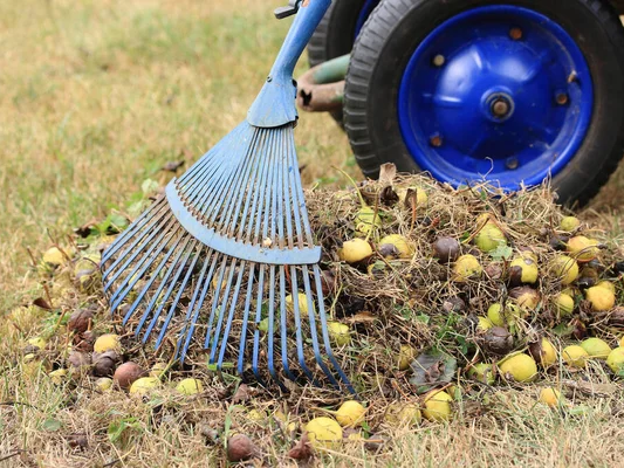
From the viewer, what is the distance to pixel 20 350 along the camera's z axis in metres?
2.55

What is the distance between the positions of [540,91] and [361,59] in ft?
2.26

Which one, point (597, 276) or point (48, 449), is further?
point (597, 276)

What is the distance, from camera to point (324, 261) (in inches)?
95.0

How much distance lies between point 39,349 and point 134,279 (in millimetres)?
356

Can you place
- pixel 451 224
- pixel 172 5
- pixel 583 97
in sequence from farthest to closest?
1. pixel 172 5
2. pixel 583 97
3. pixel 451 224

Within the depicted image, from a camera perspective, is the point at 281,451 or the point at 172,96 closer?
the point at 281,451

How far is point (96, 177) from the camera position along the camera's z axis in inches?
155

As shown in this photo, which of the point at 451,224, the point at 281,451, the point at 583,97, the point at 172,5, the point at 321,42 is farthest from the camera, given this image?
the point at 172,5

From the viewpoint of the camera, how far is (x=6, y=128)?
4.50 m

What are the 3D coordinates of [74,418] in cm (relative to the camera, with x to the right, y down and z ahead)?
(-63, 49, 220)

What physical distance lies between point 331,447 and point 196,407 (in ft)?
1.26

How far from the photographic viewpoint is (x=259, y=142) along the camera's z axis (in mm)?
2496

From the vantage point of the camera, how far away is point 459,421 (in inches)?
84.8

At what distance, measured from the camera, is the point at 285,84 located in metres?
2.52

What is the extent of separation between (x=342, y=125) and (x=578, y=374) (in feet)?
6.78

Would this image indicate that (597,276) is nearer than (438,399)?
No

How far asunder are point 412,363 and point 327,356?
0.25m

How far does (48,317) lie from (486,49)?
1842mm

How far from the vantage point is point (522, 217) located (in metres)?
2.69

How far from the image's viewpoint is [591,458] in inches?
78.5

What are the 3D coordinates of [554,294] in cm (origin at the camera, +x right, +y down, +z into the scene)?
(72, 18, 248)

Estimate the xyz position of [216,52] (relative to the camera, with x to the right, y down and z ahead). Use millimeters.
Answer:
(-643, -1220, 5536)
